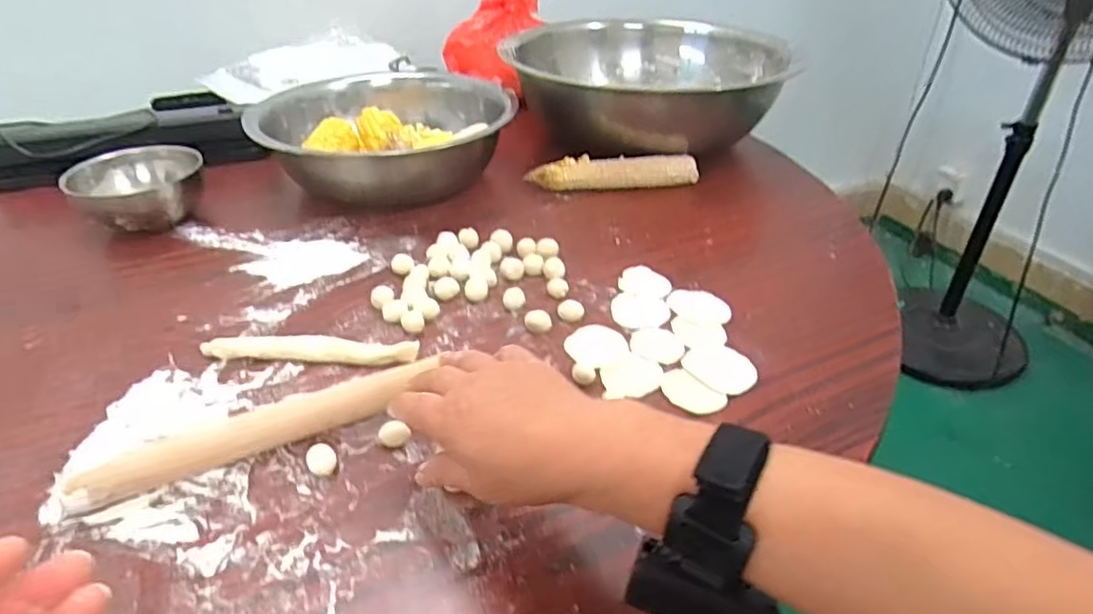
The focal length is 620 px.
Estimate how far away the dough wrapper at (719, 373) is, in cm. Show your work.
Edge pixels: (691, 349), (752, 387)
Physical span: about 5.8 cm
Span in the image = sqrt((752 - 691)^2 + (387 - 349)^2) = 72 px
Distance from the camera = focal length * physical span / span in the image = 620 * 5.8 / 72 = 49.9 cm
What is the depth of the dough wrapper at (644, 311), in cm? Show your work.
Edge pixels: (610, 309), (671, 316)
Physical span: about 5.6 cm
Span in the image = sqrt((671 - 610)^2 + (316 - 309)^2) = 61 px
Distance from the camera = focal length * physical span / span in the image = 620 * 5.6 / 61 = 56.9 cm
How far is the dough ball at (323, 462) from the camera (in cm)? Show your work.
Edge pixels: (322, 442), (322, 477)
Physical span: about 2.3 cm
Span in the image = 477 - 442 = 35 px
Distance from the camera = focal length * physical span / span in the image = 620 * 2.3 / 35 = 40.7 cm
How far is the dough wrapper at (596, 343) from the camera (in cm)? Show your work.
Edge pixels: (563, 346), (628, 346)
Physical span: about 5.5 cm
Span in the image = 628 - 563 = 65 px
Distance from the camera = focal length * physical span / span in the image = 620 * 5.5 / 65 = 52.5 cm
